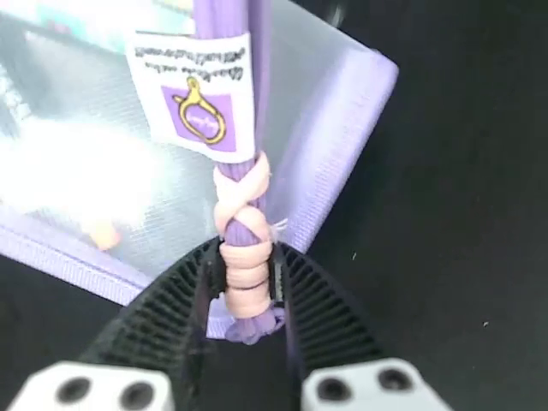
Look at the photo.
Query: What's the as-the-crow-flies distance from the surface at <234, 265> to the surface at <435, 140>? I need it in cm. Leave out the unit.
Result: 13.4
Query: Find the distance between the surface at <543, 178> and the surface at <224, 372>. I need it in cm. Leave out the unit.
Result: 20.6
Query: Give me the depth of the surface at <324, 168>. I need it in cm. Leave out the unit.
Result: 18.7
